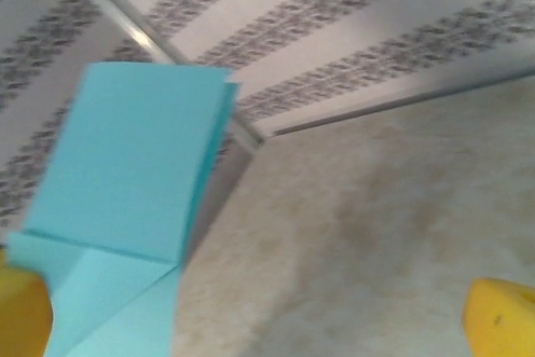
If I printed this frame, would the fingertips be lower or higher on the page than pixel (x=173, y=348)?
higher
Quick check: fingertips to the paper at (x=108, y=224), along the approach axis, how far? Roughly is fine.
10 cm
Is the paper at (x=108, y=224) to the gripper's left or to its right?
left
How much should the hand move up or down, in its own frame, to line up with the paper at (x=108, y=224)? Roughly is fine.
down 6 cm
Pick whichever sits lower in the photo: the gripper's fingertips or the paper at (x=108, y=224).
the gripper's fingertips
